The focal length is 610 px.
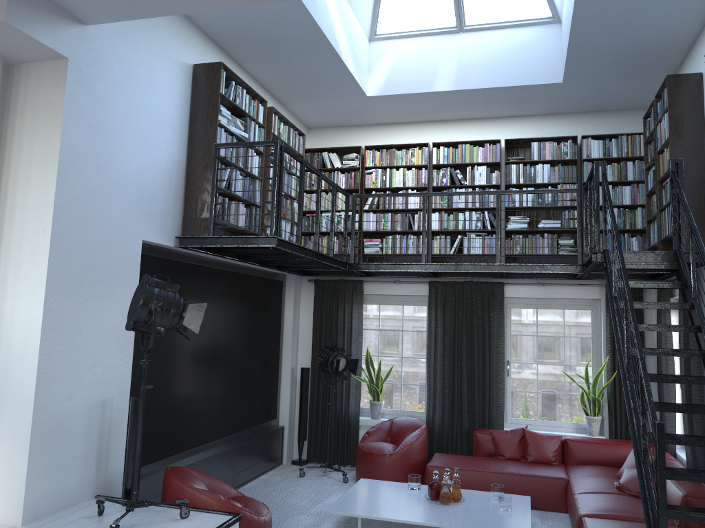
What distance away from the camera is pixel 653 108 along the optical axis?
20.1 feet

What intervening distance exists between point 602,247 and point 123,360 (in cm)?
533

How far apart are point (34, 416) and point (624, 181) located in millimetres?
6417

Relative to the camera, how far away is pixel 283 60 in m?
6.40

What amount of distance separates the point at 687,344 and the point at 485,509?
7.74ft

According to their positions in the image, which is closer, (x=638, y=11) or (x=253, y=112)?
(x=638, y=11)

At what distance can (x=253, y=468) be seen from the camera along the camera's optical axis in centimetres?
697

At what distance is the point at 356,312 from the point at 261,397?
160cm

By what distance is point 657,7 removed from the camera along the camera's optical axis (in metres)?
5.12

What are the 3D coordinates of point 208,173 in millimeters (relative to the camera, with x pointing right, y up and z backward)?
(-1280, 589, -5441)

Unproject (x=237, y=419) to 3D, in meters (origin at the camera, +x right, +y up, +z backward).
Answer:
(-1.27, -1.99, -6.74)

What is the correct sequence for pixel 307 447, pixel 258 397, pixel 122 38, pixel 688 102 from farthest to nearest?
pixel 307 447 > pixel 258 397 > pixel 688 102 > pixel 122 38

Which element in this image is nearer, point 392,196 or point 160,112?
point 160,112

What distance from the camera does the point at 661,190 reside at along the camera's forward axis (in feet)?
19.4

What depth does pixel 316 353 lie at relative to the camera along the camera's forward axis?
8.01 meters

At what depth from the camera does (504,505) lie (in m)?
5.29

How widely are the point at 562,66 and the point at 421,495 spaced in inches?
187

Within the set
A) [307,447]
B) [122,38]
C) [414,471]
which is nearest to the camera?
[122,38]

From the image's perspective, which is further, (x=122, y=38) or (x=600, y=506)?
(x=600, y=506)

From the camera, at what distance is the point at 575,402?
7336 mm

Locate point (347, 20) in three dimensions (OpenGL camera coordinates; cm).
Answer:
(-6, 235, -652)

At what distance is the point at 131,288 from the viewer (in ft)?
15.6

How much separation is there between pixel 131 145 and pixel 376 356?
449 cm
